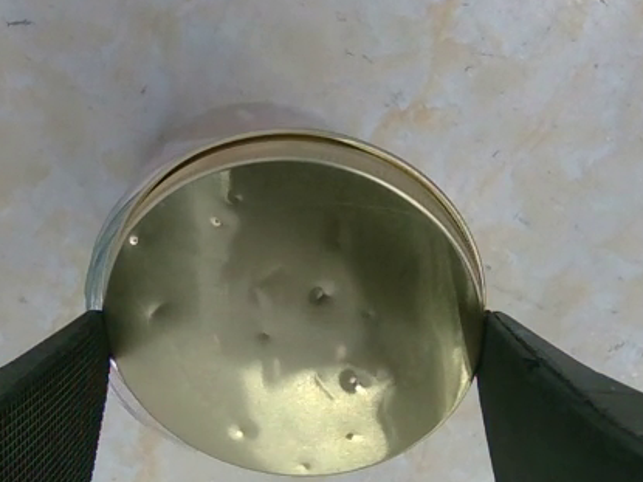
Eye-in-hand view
Prompt: Which one's further back, pixel 107,298 or pixel 177,99?
Response: pixel 177,99

Prompt: Say the depth of pixel 98,98. Round it. Say it as you would aloud.
Response: twenty centimetres

Prompt: What's the length of the vector from pixel 177,99 to pixel 107,298? Round it. Say it as you would aloud.
Response: nine centimetres

Prompt: In the actual world, pixel 225,34 is how far from pixel 98,98? Round it. Say it as you would aloud.
Response: four centimetres

Prompt: Between pixel 225,34 and pixel 240,476, how much farther out is the latter? Round it. Say it as you would aloud.
Response: six centimetres

Prompt: need distance pixel 279,344 to pixel 240,476
Round it. Say it as you would aloud.
Response: fourteen centimetres

